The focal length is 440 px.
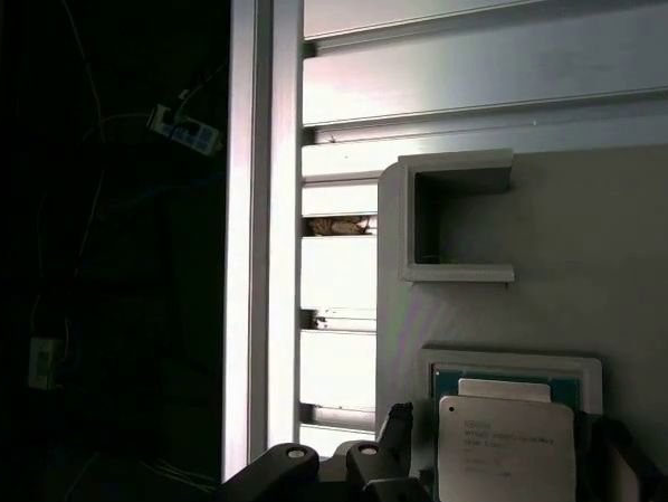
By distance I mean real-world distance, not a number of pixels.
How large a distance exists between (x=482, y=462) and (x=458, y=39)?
0.152 meters

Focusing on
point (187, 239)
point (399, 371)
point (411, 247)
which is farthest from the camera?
point (187, 239)

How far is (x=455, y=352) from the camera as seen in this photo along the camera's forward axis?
0.153m

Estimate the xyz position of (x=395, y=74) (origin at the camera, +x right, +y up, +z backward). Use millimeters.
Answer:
(25, 70, -178)

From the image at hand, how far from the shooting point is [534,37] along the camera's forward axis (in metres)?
0.164

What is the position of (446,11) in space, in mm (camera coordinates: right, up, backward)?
(44, 94, -174)

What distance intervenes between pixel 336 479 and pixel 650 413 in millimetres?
103

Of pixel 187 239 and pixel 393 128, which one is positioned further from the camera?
pixel 187 239

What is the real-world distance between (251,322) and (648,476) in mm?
139

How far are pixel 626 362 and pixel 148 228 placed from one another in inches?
45.15

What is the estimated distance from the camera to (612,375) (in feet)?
0.467

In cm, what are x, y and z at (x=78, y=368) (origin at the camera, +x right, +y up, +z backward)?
(-68.7, -31.6, -117.1)

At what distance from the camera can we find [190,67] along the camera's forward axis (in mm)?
1128

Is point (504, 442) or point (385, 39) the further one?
point (385, 39)

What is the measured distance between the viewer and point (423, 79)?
0.174m

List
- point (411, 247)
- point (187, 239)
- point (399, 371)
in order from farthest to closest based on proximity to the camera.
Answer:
1. point (187, 239)
2. point (399, 371)
3. point (411, 247)

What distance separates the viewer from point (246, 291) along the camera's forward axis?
0.186 m

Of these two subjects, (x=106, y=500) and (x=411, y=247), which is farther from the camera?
(x=106, y=500)

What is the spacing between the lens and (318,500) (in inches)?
4.12

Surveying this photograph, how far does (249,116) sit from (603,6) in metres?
0.140

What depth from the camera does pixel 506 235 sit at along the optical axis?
0.511 ft

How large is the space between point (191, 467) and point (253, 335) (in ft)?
3.398

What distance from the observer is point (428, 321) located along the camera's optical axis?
0.161m
